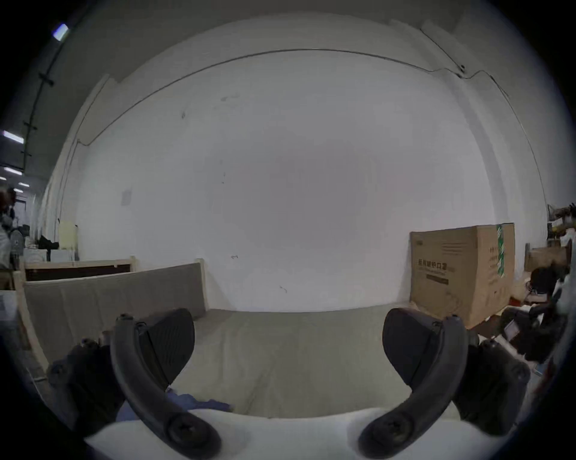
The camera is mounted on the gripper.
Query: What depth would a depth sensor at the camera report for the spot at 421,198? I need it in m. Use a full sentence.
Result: Looking through the camera, the spot at 421,198 is about 1.013 m away.
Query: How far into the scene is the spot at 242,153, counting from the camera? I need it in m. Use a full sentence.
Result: From the viewpoint of this photo, the spot at 242,153 is 1.155 m away.
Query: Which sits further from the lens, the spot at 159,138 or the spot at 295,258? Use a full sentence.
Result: Comparing the spot at 295,258 with the spot at 159,138, the object at greater depth is the spot at 159,138.
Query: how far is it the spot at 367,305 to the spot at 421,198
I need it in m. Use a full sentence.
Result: A string stretched from the spot at 367,305 to the spot at 421,198 would measure 0.886 m.
